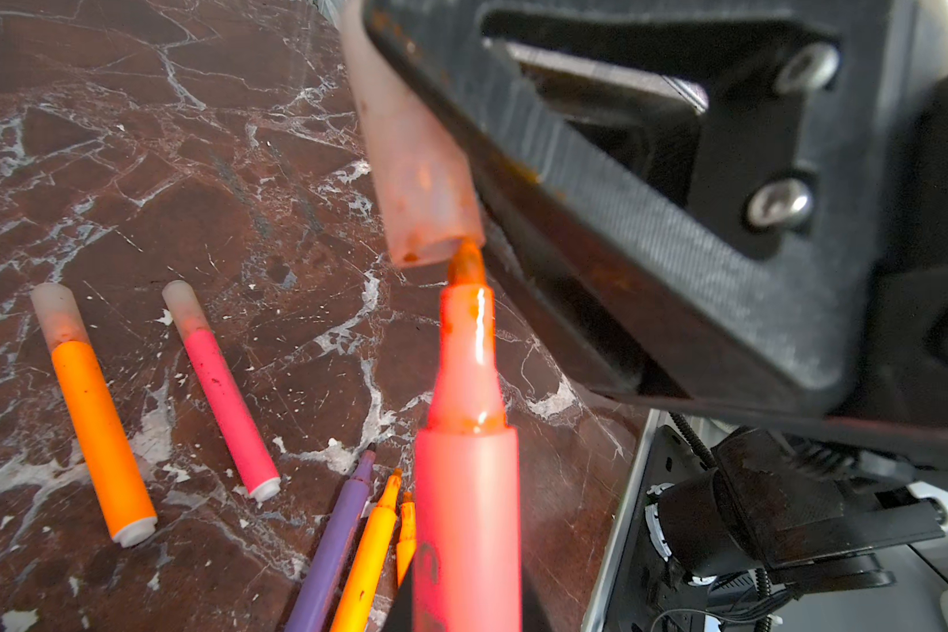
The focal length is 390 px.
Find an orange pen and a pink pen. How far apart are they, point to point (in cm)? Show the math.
Orange pen: at (108, 455), depth ~ 17.7 cm
Pink pen: at (258, 469), depth ~ 20.1 cm
Offset in the image plane ~ 5.7 cm
Depth offset = 20.1 - 17.7 = 2.4 cm
Distance = sqrt(offset in the image plane**2 + depth offset**2) = sqrt(5.7**2 + 2.4**2) = 6.2 cm
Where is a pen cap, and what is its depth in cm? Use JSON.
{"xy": [54, 301], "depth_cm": 19.9}
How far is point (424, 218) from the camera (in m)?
0.06
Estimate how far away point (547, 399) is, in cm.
34.5
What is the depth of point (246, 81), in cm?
38.8
